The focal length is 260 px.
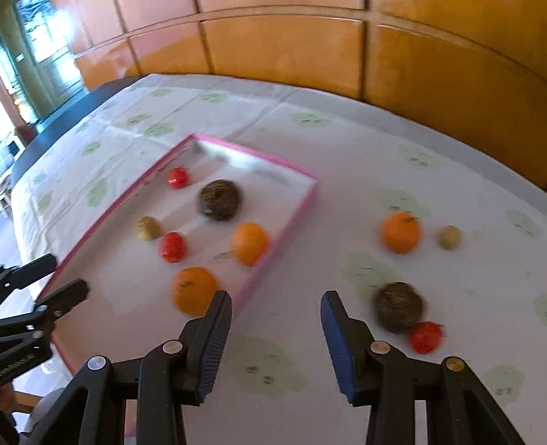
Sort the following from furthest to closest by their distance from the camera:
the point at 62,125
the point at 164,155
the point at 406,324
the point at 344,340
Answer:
1. the point at 62,125
2. the point at 164,155
3. the point at 406,324
4. the point at 344,340

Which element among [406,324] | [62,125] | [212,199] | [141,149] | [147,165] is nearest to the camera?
[406,324]

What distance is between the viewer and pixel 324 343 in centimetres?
19.2

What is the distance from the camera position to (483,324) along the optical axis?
0.572ft

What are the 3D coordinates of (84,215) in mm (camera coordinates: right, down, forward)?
(-275, -11, 308)

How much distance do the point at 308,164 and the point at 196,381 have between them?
0.285 metres

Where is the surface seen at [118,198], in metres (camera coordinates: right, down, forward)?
(-0.181, -0.028, 0.265)

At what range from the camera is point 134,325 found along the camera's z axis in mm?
206

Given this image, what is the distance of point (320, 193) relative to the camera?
0.933 ft

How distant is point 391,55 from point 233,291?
401mm

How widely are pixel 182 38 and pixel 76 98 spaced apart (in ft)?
12.564

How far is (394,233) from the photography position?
0.717 ft

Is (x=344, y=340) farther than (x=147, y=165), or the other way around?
(x=147, y=165)

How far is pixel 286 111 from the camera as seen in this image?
39.0 cm

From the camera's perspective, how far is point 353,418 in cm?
15.1

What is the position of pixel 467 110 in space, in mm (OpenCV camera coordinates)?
(302, -177, 298)

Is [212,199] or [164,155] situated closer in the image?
[212,199]

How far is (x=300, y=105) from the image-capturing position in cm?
39.8

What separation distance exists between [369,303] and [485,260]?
0.487 ft

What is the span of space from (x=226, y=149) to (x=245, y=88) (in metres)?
0.232

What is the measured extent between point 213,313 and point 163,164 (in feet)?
0.868

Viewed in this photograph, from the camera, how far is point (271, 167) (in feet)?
0.946

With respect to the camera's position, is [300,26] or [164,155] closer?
[164,155]
